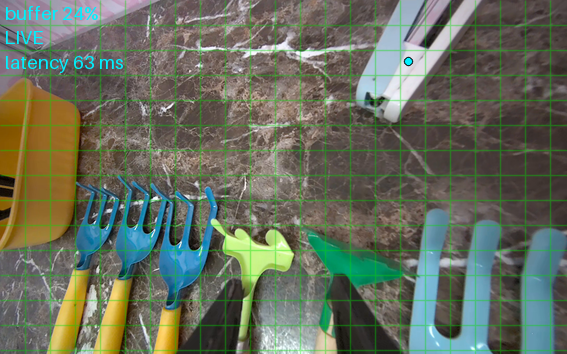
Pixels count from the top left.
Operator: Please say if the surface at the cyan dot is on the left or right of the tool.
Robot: right
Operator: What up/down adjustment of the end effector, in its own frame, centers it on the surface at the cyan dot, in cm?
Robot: up 9.4
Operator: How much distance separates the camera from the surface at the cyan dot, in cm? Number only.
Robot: 13.7
